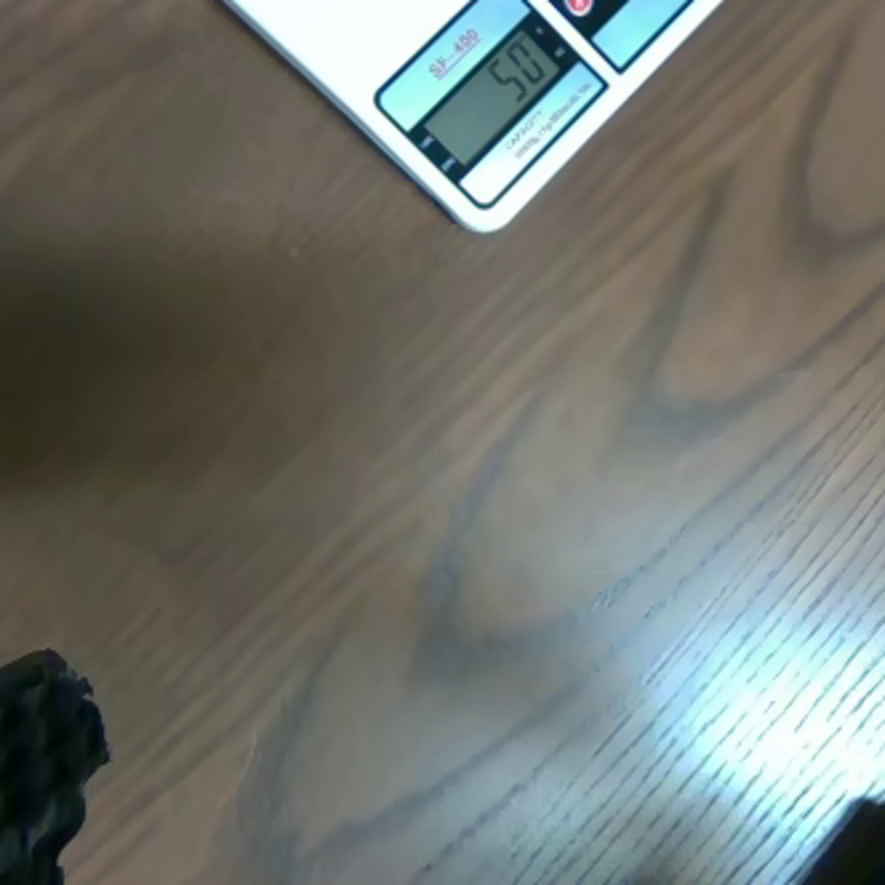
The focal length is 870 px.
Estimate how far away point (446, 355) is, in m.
0.311
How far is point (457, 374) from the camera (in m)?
0.311
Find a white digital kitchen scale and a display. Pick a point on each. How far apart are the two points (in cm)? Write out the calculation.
White digital kitchen scale: pixel (481, 33), depth ≈ 30.5 cm
Display: pixel (505, 86), depth ≈ 30.6 cm
Difference across the image ≈ 2.1 cm
Depth difference = 30.6 − 30.5 = 0.1 cm
Distance = √(difference across the image² + depth difference²) = √(2.1² + 0.1²) = 2.1 cm
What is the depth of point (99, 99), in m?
0.305
